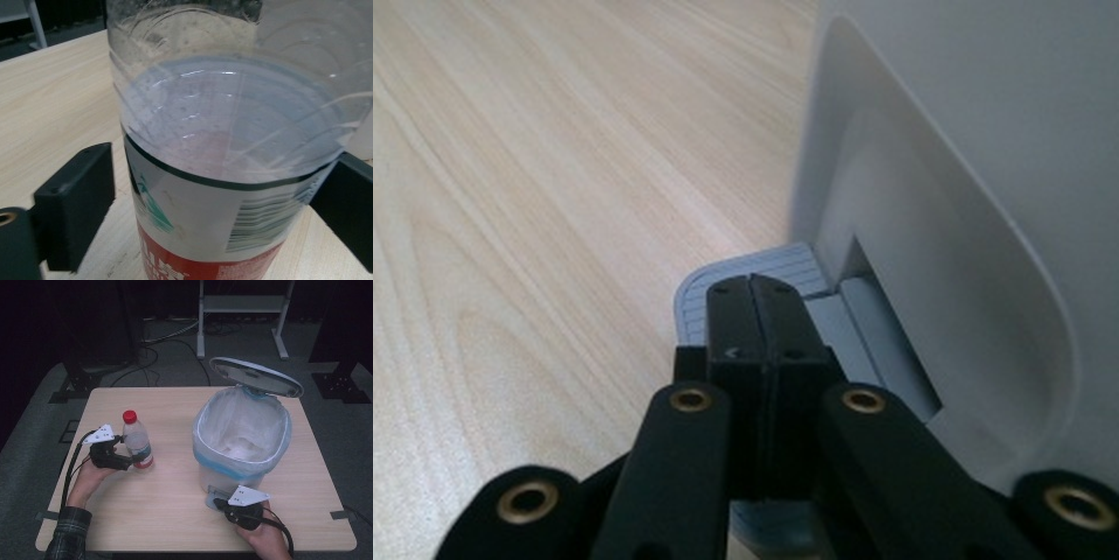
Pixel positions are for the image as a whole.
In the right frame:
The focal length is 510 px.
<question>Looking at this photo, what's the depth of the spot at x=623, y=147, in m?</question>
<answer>~0.172m</answer>
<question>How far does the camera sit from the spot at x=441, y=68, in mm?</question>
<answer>~191mm</answer>
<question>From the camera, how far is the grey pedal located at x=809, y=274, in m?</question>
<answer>~0.109m</answer>
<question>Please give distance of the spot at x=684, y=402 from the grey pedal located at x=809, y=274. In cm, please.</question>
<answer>~4.9cm</answer>
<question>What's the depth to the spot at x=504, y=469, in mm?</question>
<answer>~103mm</answer>
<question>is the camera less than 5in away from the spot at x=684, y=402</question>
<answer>yes</answer>
